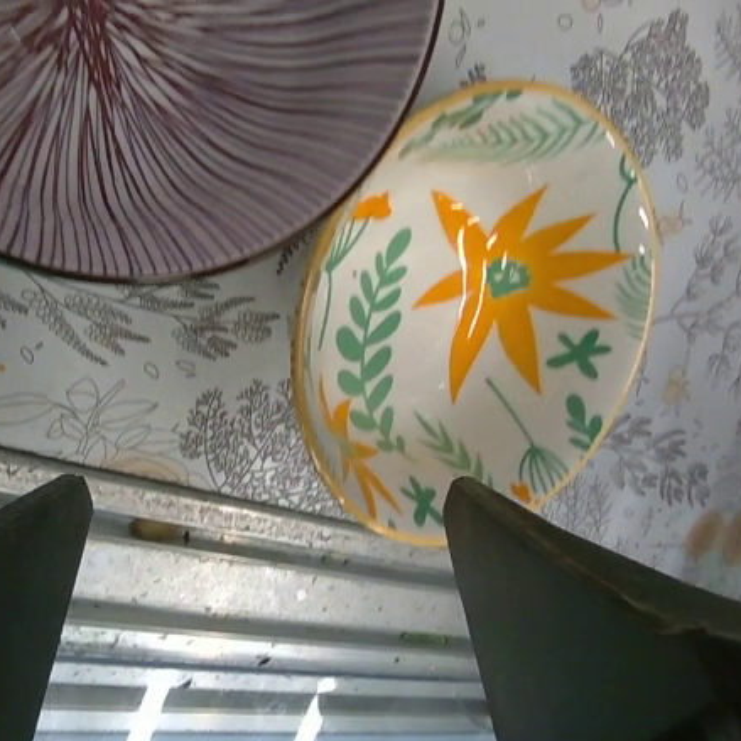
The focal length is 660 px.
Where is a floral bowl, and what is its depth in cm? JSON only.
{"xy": [476, 302], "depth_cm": 22.1}
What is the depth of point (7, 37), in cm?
13.1
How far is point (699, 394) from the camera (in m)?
0.314
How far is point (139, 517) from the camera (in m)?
0.205
